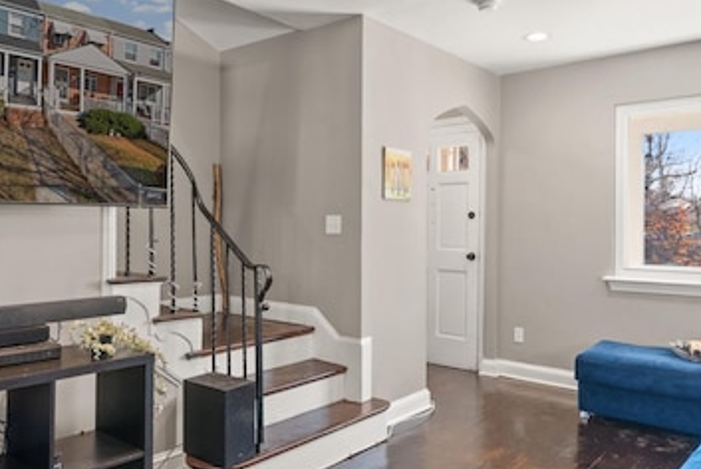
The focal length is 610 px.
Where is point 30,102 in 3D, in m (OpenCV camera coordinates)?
(-1.23, -0.51, 2.34)

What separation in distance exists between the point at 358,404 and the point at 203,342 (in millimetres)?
1011

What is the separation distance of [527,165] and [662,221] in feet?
3.55

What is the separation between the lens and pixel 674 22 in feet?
12.7

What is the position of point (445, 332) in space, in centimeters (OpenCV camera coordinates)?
(86, 89, 558)

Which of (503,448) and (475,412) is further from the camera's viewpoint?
(475,412)

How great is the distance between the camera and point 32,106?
235 cm

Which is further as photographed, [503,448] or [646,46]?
[646,46]

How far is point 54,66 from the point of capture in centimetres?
241

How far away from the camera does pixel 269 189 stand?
4.18 m

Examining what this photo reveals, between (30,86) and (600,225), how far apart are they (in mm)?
3923

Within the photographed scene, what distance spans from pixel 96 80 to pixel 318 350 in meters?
2.12

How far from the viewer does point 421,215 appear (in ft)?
13.9

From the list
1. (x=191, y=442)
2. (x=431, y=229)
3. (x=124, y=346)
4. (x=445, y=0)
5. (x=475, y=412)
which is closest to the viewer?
(x=124, y=346)

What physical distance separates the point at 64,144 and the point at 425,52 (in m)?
2.67

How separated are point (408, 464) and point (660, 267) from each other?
2.49 meters

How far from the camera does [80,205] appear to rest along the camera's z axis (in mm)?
2547

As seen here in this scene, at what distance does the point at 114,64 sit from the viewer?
8.55 feet

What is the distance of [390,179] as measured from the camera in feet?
12.9

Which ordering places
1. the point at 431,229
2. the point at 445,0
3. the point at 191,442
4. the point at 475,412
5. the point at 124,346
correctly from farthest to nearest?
the point at 431,229, the point at 475,412, the point at 445,0, the point at 191,442, the point at 124,346

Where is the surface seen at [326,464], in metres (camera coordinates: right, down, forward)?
(-0.13, 1.22, 3.23)

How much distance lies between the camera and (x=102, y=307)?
2.34 m

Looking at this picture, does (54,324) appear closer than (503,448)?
Yes
